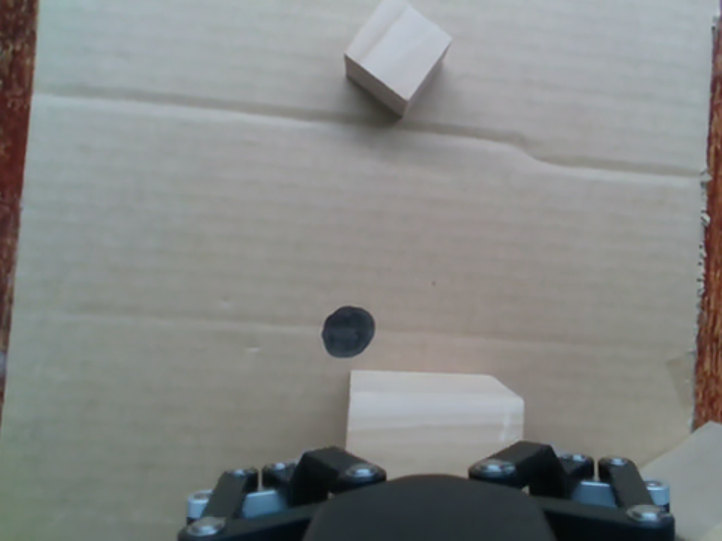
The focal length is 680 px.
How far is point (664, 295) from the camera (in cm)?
30.6
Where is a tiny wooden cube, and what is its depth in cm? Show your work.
Location: (396, 51)
Opposite edges: (361, 28), (430, 79)
Span in pixels = sqrt((430 - 361)**2 + (79 - 28)**2) = 86 px
Real span ~ 3.2 cm
Depth = focal length * real span / span in pixels = 680 * 3.2 / 86 = 25.3 cm
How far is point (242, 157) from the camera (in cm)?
28.2
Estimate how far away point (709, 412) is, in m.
0.31
